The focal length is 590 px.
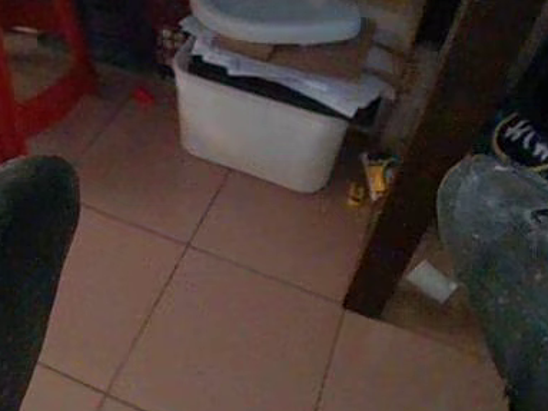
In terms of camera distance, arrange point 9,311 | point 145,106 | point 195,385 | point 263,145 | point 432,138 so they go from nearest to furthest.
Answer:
point 9,311
point 432,138
point 195,385
point 263,145
point 145,106

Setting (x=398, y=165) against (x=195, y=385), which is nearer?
(x=398, y=165)

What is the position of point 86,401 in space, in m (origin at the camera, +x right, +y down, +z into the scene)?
(-0.248, 0.259, 0.772)

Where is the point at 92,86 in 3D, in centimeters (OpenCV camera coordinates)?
(-35.1, -23.0, 108.3)

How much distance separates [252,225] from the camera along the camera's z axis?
0.971 m

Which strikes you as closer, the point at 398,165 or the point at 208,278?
the point at 398,165

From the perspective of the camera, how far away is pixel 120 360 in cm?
81.3

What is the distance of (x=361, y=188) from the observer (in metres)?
1.043

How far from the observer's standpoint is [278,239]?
37.74 inches

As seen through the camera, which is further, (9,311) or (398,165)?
(398,165)

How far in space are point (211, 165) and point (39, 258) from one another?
3.180 ft

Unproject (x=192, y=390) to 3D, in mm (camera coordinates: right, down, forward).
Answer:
(-111, 248, 800)

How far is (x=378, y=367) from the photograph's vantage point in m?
0.852

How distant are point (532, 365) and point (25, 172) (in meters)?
0.072

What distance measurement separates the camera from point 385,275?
815 mm

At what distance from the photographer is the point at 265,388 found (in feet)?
2.671

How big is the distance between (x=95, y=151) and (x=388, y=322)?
582 millimetres

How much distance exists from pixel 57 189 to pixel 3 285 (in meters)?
0.021

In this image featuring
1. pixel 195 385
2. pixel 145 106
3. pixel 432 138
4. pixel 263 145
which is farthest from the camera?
pixel 145 106

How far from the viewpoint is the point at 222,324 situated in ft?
2.828

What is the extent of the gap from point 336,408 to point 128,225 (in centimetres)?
42.2

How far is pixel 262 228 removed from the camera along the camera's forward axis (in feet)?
3.180

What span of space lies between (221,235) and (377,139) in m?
0.297
